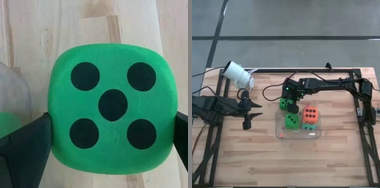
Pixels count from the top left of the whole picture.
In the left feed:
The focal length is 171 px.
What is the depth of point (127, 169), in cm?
9.7
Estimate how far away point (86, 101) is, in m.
0.10
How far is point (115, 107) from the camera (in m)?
0.10
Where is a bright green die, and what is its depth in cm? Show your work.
Location: (112, 106)
Edge pixels: (112, 44), (112, 173)
Apparent span = 173 - 44 = 129 px
Physical span ≈ 7.5 cm
Depth = focal length * physical span / apparent span = 171 * 7.5 / 129 = 9.9 cm
